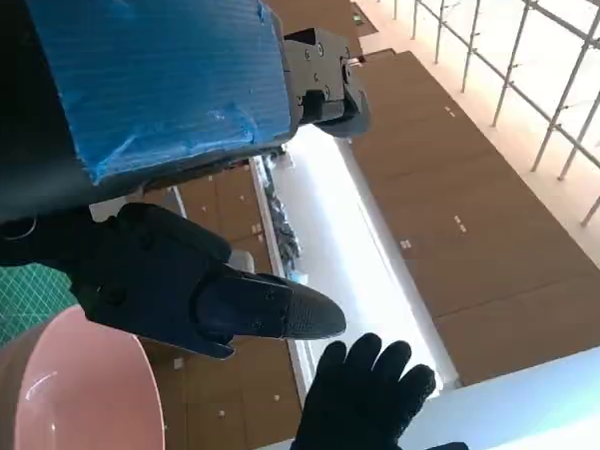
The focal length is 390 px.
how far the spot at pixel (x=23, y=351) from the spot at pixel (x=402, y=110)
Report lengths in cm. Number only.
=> 296.1
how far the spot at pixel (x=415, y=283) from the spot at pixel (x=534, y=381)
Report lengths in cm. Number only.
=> 102.9
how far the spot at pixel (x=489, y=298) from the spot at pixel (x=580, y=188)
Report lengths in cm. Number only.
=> 128.2
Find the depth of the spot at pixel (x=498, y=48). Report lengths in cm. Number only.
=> 307.4
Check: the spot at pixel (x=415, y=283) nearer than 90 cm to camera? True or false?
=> False
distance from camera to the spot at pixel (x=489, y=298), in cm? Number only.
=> 185.3
